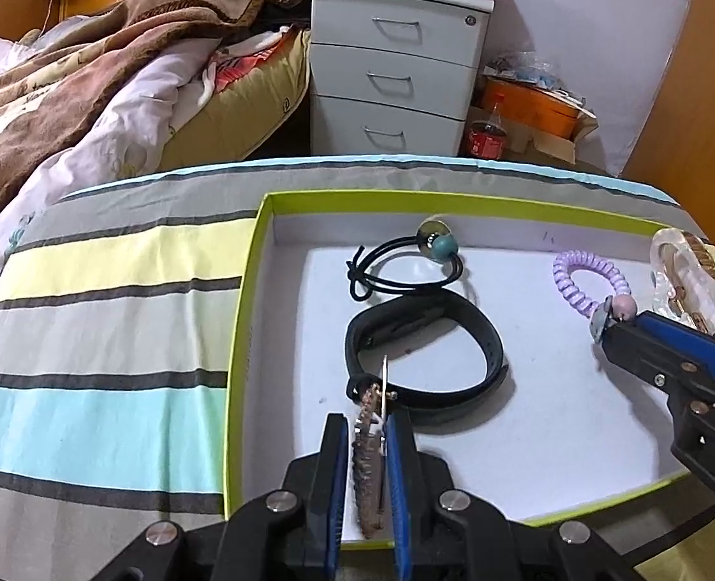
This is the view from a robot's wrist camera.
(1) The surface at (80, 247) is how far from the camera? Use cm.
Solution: Roughly 19.9 cm
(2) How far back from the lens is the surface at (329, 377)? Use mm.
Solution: Roughly 154 mm
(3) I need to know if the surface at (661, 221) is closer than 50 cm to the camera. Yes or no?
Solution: Yes
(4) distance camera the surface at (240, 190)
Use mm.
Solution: Roughly 234 mm
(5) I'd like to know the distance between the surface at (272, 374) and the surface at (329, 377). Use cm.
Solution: Roughly 2.3 cm
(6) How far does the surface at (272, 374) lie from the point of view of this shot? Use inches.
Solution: Roughly 6.0 in
